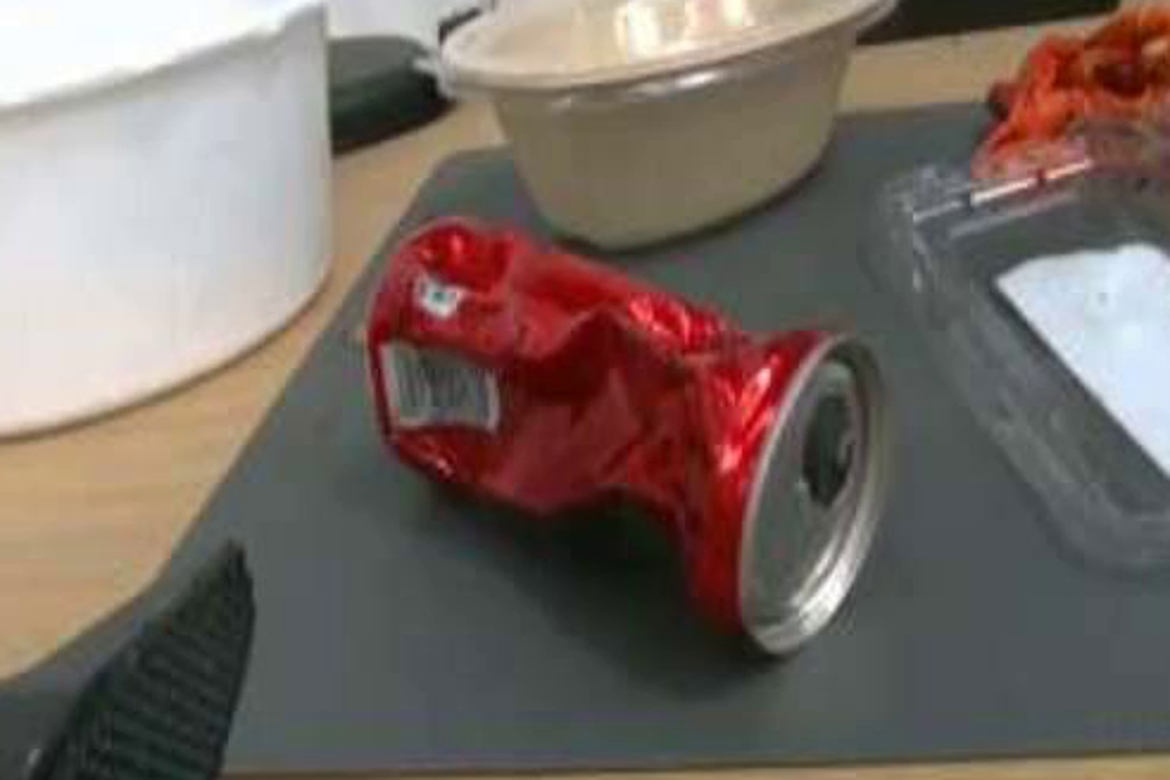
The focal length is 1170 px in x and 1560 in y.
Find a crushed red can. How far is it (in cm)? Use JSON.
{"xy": [545, 381], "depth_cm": 26.5}
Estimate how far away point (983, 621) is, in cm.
24.3
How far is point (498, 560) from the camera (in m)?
0.285
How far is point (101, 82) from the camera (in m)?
0.341
